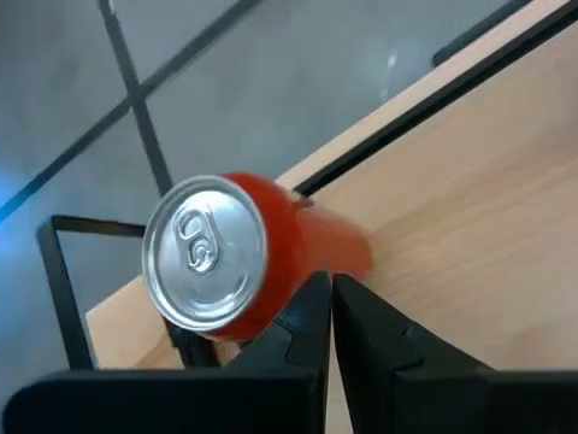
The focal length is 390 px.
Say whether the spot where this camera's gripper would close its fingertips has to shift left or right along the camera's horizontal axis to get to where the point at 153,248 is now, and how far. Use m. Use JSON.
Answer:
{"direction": "left", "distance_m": 0.062}

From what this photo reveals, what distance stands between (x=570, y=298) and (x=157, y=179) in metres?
1.512

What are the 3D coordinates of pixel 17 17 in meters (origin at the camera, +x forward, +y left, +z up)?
(2.153, 1.491, 1.094)

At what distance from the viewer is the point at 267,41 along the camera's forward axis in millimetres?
1386

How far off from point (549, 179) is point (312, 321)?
185mm

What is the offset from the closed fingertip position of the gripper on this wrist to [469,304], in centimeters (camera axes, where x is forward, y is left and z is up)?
(9.8, -8.5, -2.7)

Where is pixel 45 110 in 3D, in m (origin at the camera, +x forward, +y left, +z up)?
(1.930, 1.202, 0.525)

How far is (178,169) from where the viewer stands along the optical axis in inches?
58.76

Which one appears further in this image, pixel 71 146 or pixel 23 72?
pixel 23 72

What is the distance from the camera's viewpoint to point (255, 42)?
1408mm

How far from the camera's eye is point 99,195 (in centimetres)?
167.4

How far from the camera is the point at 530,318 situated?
0.194m

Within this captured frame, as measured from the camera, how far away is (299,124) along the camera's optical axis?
128.2cm

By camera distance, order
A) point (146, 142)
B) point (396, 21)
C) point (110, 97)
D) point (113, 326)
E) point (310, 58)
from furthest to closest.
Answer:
1. point (110, 97)
2. point (146, 142)
3. point (310, 58)
4. point (396, 21)
5. point (113, 326)

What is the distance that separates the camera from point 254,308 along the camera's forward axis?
125 millimetres

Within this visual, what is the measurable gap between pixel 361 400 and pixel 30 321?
2.106 meters

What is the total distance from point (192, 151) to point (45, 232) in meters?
1.371

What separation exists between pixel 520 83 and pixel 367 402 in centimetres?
21.0

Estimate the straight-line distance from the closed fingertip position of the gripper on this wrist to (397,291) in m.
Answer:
0.128

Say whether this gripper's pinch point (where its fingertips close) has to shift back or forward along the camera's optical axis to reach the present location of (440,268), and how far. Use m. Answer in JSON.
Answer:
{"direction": "forward", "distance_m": 0.107}

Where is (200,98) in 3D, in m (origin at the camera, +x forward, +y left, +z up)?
(1.492, 0.336, 0.451)

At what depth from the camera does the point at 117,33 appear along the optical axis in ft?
5.780

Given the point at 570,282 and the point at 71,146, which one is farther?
the point at 71,146

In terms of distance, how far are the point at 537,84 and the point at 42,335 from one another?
6.643 ft

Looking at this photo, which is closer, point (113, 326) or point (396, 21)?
point (113, 326)

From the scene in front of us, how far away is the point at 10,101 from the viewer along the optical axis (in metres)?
2.072

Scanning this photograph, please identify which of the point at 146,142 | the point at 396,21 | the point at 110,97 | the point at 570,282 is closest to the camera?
the point at 570,282
